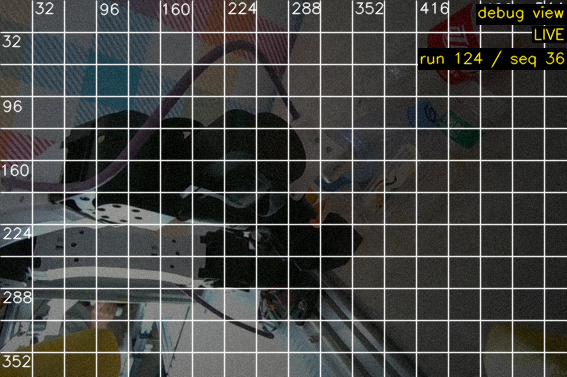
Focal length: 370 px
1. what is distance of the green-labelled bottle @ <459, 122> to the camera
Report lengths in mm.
319
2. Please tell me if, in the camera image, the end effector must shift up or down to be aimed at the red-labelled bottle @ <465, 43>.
up
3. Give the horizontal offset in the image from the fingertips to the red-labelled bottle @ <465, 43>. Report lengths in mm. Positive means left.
-145
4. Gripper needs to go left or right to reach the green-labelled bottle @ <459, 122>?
right
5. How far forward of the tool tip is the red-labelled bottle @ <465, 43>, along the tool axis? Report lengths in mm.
279
